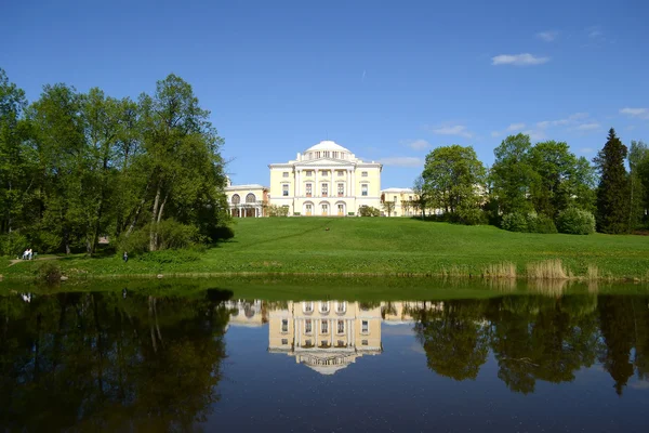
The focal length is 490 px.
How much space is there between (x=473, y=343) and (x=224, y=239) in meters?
34.4

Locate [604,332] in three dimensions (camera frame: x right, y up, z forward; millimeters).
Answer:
(8617, -3584, 14977)

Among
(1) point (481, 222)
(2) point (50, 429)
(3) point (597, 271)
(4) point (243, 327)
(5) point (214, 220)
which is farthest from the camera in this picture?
(1) point (481, 222)

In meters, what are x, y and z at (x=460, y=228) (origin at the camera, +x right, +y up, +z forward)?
(14.19, -1.30, 50.78)

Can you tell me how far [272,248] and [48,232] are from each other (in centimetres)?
1586

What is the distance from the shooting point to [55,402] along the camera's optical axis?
30.0 feet

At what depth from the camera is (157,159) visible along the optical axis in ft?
102

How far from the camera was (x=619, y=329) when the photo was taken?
15359 millimetres

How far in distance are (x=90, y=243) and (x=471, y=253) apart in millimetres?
26744

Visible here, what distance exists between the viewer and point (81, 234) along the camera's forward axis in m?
35.0

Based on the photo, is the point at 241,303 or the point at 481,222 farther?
the point at 481,222

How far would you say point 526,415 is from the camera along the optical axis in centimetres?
878

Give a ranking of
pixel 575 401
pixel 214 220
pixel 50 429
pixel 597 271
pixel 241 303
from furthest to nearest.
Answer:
pixel 214 220
pixel 597 271
pixel 241 303
pixel 575 401
pixel 50 429

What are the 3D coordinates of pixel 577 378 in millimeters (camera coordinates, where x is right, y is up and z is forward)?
(5620, -3598, 10812)

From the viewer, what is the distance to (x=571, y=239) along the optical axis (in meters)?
42.8

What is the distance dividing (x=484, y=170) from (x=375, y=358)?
158 ft

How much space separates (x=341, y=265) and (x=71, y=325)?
16571mm

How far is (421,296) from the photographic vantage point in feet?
71.5

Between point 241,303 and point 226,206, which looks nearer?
point 241,303

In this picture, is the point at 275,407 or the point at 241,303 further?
the point at 241,303

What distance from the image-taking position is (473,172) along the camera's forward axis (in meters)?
56.2

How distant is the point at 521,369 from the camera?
11.4m

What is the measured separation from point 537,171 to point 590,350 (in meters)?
45.5
